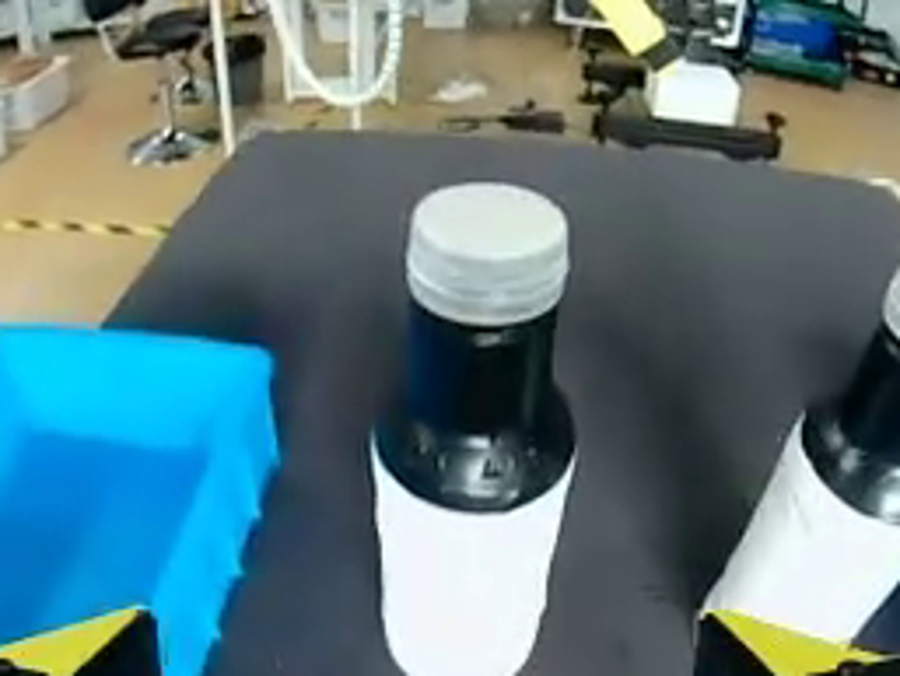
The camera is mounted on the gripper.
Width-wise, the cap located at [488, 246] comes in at 3.7cm.
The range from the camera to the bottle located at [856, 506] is 20.2cm.
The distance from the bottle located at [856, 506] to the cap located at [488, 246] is 13.9cm.
